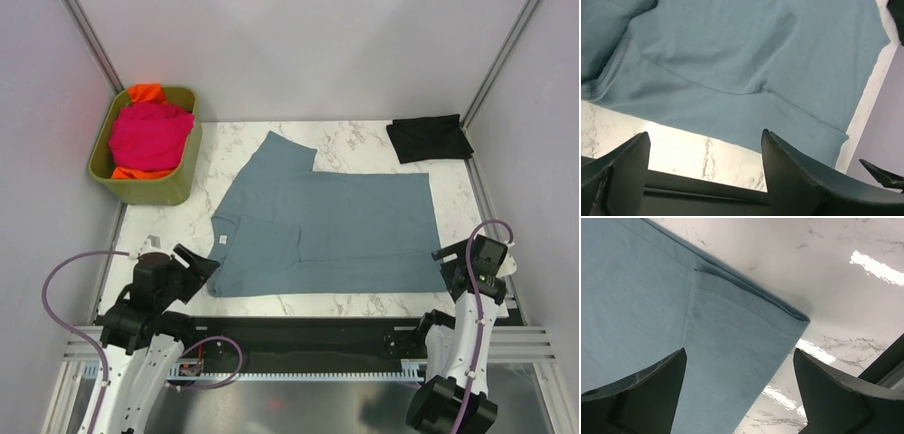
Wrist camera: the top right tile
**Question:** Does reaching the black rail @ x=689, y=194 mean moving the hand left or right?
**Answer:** left

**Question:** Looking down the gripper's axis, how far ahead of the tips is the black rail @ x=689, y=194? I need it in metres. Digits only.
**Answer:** 0.056

